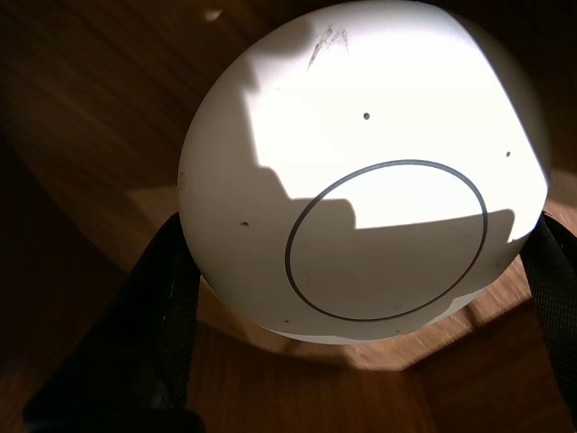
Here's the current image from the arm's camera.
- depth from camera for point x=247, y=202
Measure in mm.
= 78
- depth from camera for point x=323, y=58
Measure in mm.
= 70
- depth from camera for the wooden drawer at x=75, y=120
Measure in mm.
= 137
